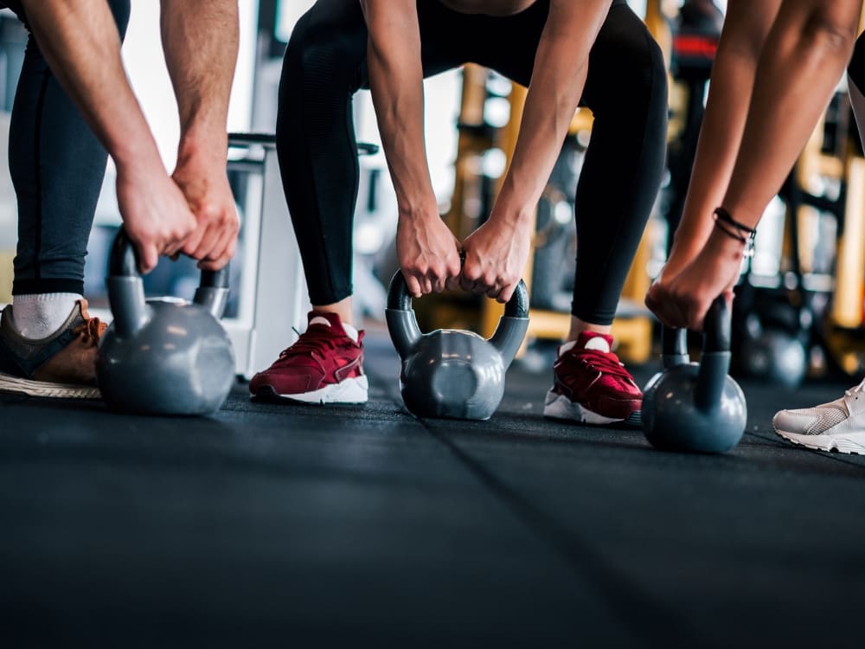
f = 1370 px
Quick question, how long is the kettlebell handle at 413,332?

0.18 m

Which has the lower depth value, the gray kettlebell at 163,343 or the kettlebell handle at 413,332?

the gray kettlebell

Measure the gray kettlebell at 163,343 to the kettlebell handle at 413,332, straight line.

0.36 m

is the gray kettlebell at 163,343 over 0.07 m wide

yes

